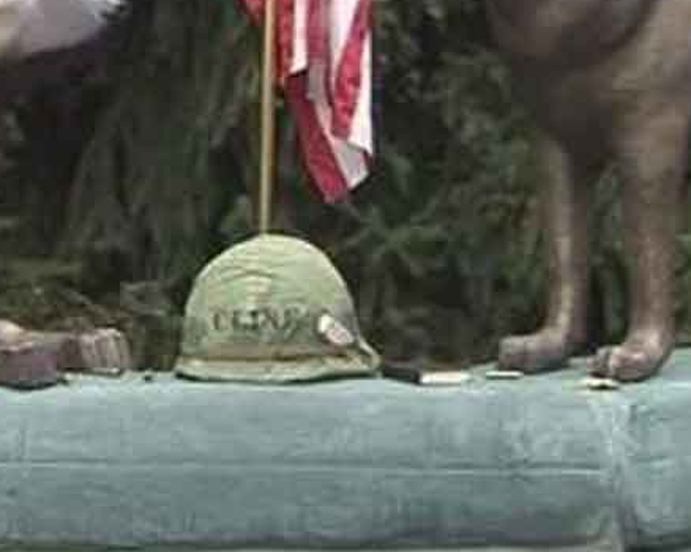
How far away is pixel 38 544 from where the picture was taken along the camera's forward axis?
4517mm

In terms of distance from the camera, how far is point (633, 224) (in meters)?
5.08

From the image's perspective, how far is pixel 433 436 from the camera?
454cm

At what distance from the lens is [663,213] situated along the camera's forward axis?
5.07 meters

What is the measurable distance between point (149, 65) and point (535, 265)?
45.5 inches

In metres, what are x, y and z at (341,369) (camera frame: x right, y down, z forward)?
(-0.01, 0.15, 4.81)

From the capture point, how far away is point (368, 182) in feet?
25.3

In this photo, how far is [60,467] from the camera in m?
4.48

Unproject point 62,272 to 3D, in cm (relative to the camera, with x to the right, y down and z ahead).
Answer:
(-73, -1, 755)

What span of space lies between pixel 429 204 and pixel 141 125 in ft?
2.57

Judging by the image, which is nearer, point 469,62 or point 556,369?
point 556,369

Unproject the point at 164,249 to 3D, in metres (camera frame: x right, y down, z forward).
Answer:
(-0.47, -0.07, 7.61)

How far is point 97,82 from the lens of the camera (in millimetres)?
7726

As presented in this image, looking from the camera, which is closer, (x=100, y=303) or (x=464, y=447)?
(x=464, y=447)

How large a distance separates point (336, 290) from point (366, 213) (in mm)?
2732

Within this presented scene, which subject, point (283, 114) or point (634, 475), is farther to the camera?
point (283, 114)

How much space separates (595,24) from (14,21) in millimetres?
996

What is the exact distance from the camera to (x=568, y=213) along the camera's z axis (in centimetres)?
526

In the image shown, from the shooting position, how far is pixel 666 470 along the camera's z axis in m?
4.67

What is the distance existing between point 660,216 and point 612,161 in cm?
15

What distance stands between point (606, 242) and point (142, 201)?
125 cm
